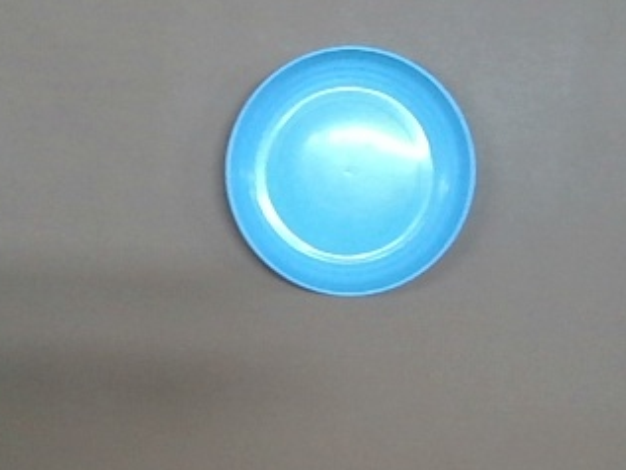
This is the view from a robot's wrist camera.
- Tell me how wide the blue plate seen at (350, 160) is.
- 199 mm
- camera to the blue plate seen at (350, 160) distance pls
- 625 mm
